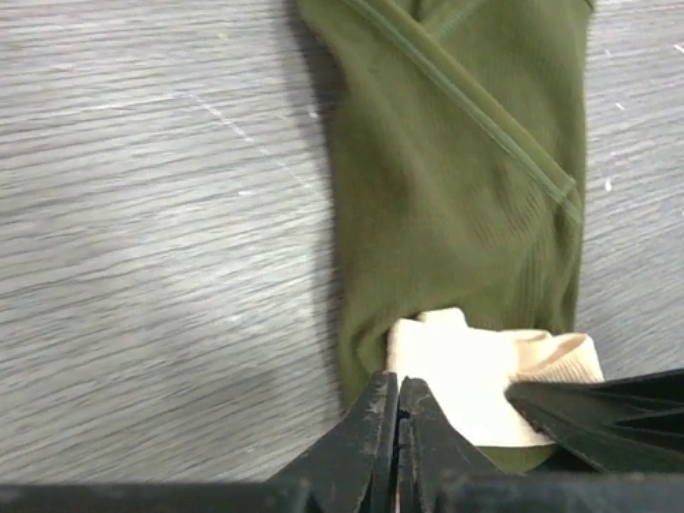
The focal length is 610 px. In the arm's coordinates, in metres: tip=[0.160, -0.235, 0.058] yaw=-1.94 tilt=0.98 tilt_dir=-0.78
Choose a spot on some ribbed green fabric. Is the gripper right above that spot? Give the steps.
Ribbed green fabric: pixel (457, 126)
Where the gripper would land: (320, 374)
Gap right in the picture: about 0.042 m
Gap up in the picture: about 0.080 m
Picture right, in the arm's axes = (cos(yaw), sin(yaw)) = (cos(-1.94), sin(-1.94)) = (-0.361, -0.933)
Picture up, in the arm's axes = (-sin(yaw), cos(yaw)) = (0.933, -0.361)
Move = gap right * picture right + gap up * picture up = 0.042 * (-0.361, -0.933) + 0.080 * (0.933, -0.361) = (0.059, -0.068) m
New position = tip + move = (0.160, -0.235) + (0.059, -0.068) = (0.219, -0.303) m
Length of the move = sqrt(0.059^2 + (-0.068)^2) = 0.090 m
Lined up (within 0.02 m)? 0.090 >= 0.02, so no
